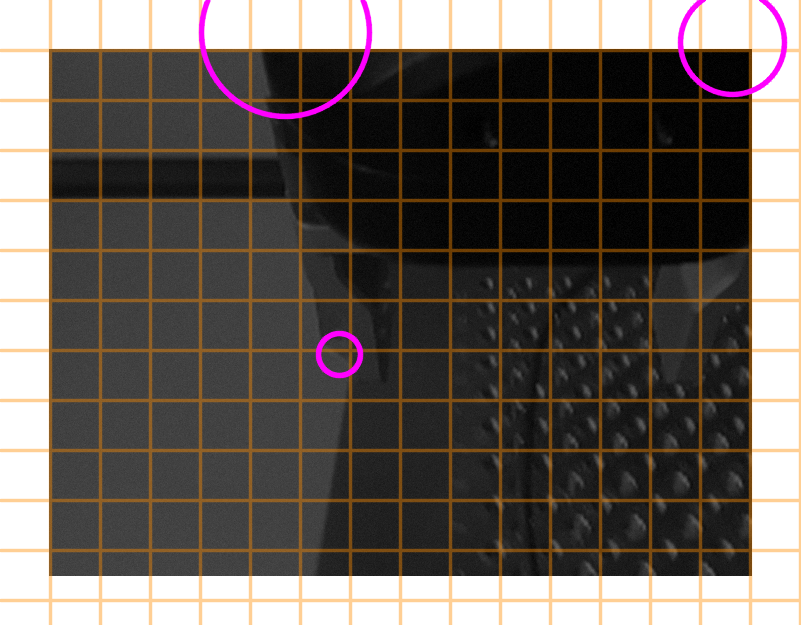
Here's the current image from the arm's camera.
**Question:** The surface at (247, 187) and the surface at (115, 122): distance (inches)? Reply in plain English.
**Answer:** A straight line from the surface at (247, 187) to the surface at (115, 122) would be 52.0 in long.

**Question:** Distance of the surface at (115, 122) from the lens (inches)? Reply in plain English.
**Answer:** Measured from the camera, the surface at (115, 122) is 68.8 in away.

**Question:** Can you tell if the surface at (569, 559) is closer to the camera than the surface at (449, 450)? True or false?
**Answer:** True

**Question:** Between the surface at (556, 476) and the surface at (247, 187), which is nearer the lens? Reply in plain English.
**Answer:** Comparing the surface at (247, 187) with the surface at (556, 476), the nearer to the camera is the surface at (556, 476).

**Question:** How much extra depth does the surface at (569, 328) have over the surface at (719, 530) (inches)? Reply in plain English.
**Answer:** The range offset of the surface at (569, 328) beyond the surface at (719, 530) is 3.7 in.

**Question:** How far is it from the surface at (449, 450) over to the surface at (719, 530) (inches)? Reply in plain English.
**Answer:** Measured point to point, the surface at (449, 450) and the surface at (719, 530) are 4.1 in apart.

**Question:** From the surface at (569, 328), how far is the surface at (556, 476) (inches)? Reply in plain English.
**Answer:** The 3D distance between the surface at (569, 328) and the surface at (556, 476) comes to 3.6 in.

